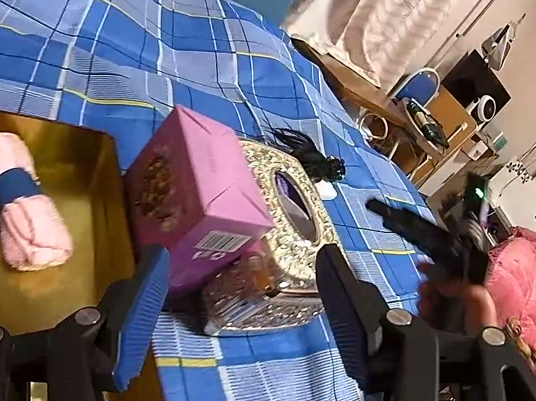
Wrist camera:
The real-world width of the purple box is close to 10 cm.
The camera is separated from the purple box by 20 cm.
